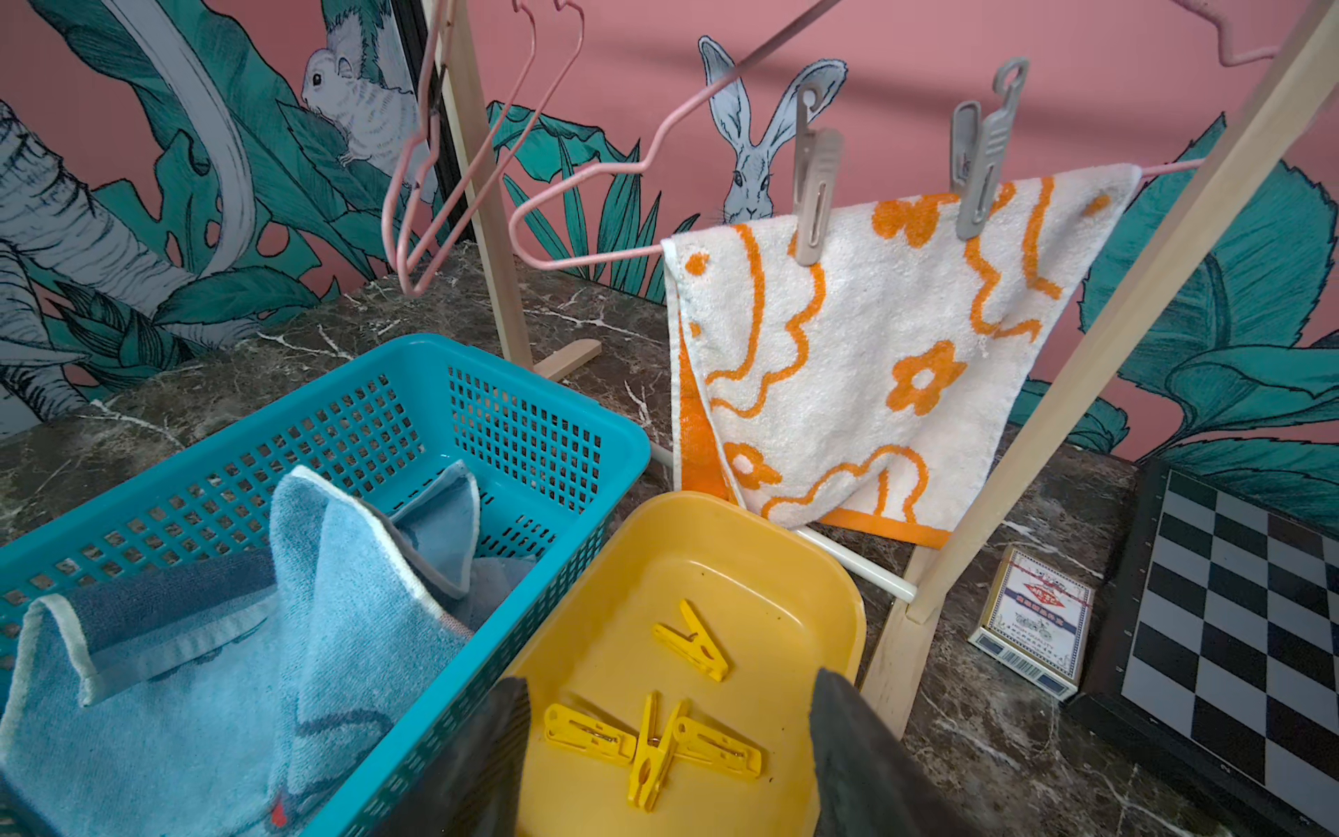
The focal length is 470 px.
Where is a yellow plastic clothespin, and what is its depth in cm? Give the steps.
Position in the image: (574, 730)
Endpoints: (544, 719), (634, 752)
Apparent size = √((634 − 544)² + (752 − 719)²) = 96 px
Real size ≈ 5.6 cm
Depth = focal length × real size / apparent size = 470 × 5.6 / 96 = 27.4 cm
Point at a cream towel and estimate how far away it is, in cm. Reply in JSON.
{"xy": [853, 367], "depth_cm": 26.6}
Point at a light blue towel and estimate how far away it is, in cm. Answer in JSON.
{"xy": [206, 692], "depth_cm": 27.4}
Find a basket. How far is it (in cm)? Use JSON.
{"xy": [420, 405], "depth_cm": 42.4}
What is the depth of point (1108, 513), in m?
0.428
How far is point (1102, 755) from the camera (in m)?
0.289
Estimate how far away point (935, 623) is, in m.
0.334
